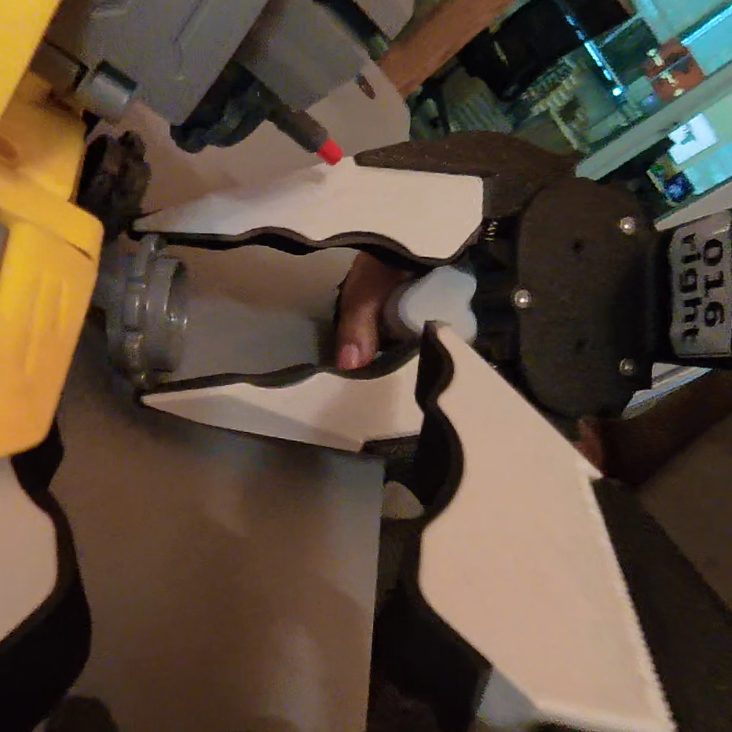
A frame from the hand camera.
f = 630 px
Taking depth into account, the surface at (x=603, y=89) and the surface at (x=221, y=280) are 196.8 inches apart.
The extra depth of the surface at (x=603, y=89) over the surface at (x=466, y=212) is 175.3 inches.
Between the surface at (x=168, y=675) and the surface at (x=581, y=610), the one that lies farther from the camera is the surface at (x=168, y=675).
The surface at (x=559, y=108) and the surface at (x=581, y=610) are 192.2 inches apart.
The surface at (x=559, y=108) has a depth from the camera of 177.3 inches.
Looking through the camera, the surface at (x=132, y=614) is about 5.9 inches away.
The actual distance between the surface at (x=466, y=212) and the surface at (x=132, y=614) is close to 5.7 inches.
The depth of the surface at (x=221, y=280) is 9.8 inches.
